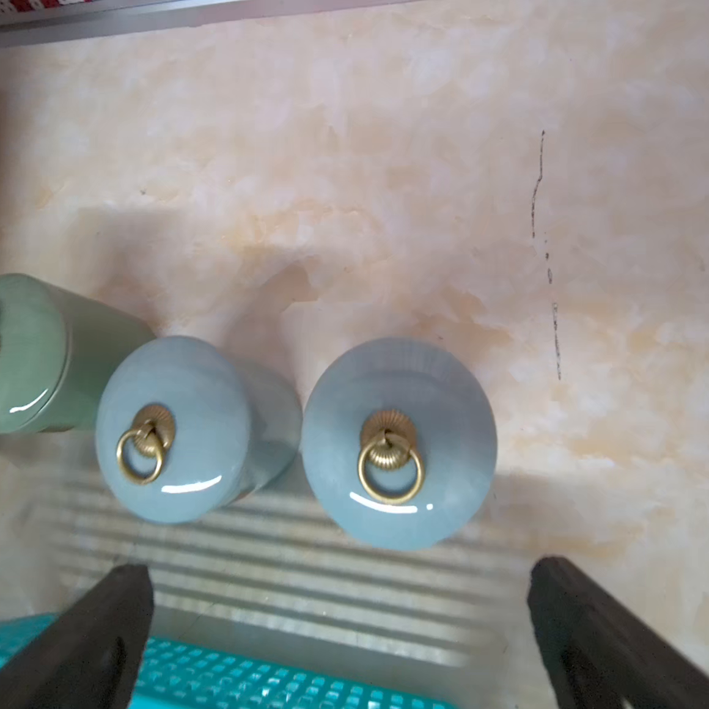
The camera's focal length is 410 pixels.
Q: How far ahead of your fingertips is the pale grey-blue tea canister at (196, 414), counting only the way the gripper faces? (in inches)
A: approximately 3.6 in
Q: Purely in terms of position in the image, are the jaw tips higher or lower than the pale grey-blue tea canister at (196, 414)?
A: lower
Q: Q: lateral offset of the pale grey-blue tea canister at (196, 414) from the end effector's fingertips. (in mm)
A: left 64 mm
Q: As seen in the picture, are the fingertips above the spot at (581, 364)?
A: no
